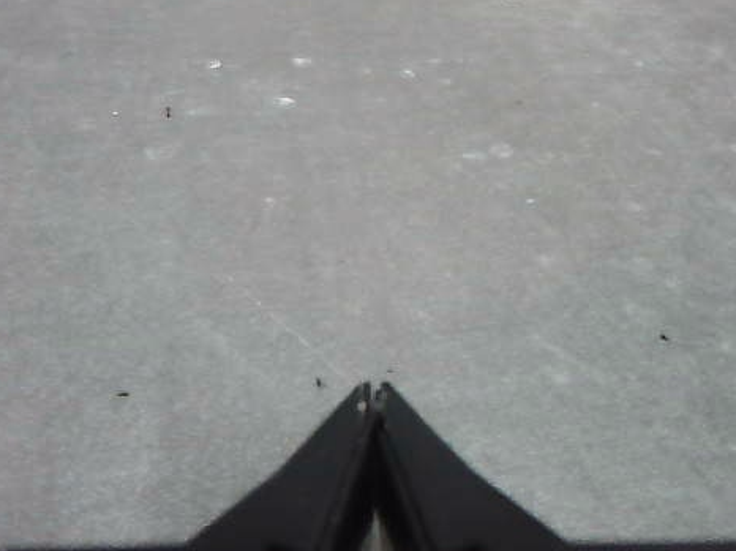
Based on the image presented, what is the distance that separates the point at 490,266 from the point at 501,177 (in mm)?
87

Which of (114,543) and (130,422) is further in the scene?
(130,422)

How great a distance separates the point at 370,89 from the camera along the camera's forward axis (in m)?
0.506

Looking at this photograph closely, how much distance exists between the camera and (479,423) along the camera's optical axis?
26.3 centimetres

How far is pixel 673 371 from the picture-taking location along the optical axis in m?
0.289

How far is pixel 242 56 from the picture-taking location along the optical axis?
0.545 m

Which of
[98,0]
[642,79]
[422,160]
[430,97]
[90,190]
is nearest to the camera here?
[90,190]

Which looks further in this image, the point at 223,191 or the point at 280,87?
the point at 280,87

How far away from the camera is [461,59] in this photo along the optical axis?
556 millimetres

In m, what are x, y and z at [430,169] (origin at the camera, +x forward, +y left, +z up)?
(0.415, -0.036, 0.062)

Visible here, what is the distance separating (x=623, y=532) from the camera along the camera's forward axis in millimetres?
230

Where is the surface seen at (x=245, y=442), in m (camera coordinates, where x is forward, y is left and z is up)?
(0.254, 0.043, -0.059)

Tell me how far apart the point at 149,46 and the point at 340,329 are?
357 mm

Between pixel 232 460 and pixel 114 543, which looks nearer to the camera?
pixel 114 543

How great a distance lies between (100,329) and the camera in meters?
0.299

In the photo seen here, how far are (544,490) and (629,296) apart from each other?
121mm

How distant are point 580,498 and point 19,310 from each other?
235 millimetres

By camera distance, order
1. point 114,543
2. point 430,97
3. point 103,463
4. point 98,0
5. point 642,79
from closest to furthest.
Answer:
point 114,543 < point 103,463 < point 430,97 < point 642,79 < point 98,0

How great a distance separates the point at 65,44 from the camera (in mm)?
551

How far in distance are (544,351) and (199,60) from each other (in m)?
0.366

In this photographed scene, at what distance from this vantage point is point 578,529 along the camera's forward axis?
23.0 cm

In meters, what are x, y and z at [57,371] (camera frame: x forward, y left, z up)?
(0.279, 0.119, -0.037)

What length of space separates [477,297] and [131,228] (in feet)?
0.570
